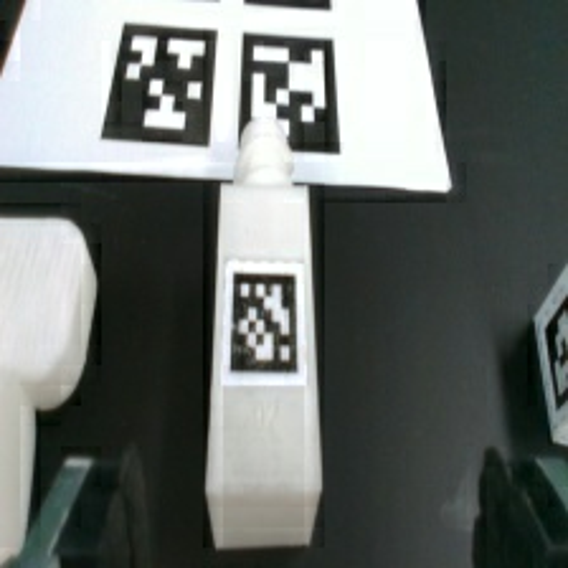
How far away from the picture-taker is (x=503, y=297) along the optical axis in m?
0.166

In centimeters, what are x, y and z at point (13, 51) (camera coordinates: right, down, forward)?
(-13.5, -6.3, 19.7)

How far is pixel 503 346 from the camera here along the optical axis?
0.520 feet

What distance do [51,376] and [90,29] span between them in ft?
0.410

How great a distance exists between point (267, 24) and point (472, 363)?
0.460 ft

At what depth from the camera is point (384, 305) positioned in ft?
0.530

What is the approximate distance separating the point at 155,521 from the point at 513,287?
148mm

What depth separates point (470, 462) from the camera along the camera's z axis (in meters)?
0.142

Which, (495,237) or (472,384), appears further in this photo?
(495,237)

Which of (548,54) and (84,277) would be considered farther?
(548,54)

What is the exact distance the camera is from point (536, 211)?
7.20 inches

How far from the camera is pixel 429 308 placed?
0.162 m

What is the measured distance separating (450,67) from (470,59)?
0.013m

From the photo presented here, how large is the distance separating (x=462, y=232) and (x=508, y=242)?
0.065 ft

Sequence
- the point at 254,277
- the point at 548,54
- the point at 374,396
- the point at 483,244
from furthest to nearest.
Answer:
the point at 548,54 > the point at 483,244 > the point at 374,396 > the point at 254,277

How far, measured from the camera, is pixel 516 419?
0.148 meters

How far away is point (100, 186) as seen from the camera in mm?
173

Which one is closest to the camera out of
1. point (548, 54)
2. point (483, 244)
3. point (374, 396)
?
point (374, 396)

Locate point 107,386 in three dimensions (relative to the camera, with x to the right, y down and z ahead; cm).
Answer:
(-6.4, 2.2, 14.3)

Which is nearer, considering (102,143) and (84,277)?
(84,277)

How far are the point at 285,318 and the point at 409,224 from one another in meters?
0.080

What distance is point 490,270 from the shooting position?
17.1cm

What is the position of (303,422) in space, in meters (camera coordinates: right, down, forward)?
(0.004, 0.022, 0.111)
